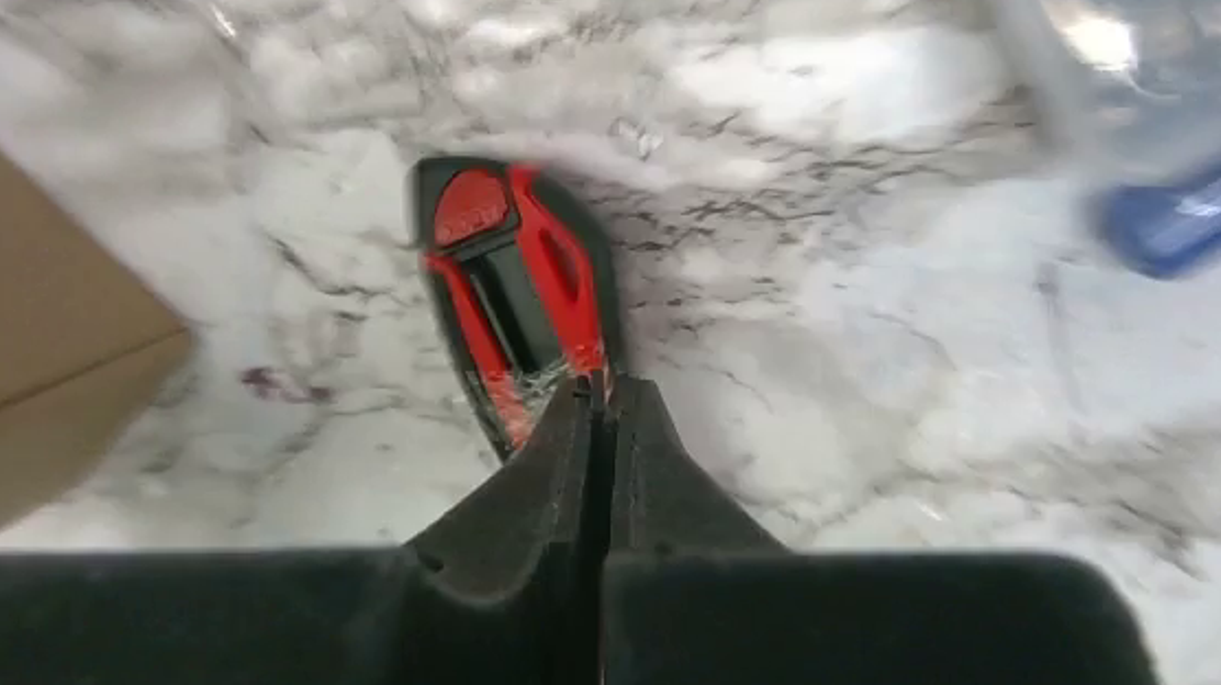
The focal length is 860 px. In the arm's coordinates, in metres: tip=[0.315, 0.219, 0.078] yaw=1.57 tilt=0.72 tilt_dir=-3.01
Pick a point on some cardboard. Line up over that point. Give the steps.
Cardboard: at (58, 343)
Going straight down, the gripper lands at: (659, 333)
Error right in the image ≈ -0.126 m
Error up in the image ≈ 0.005 m
Image right, in the arm's axes = (cos(yaw), sin(yaw)) = (cos(1.57), sin(1.57)) = (0.001, 1.000)
Image up, in the arm's axes = (-sin(yaw), cos(yaw)) = (-1.000, 0.001)
Move = error right × image right + error up × image up = -0.126 × (0.001, 1.000) + 0.005 × (-1.000, 0.001) = (-0.005, -0.126) m
New position = tip + move = (0.315, 0.219) + (-0.005, -0.126) = (0.310, 0.093) m
Length of the move = √((-0.005)² + (-0.126)²) = 0.126 m
Lined up to begin with (within 0.02 m)? 0.126 ≥ 0.02, so no
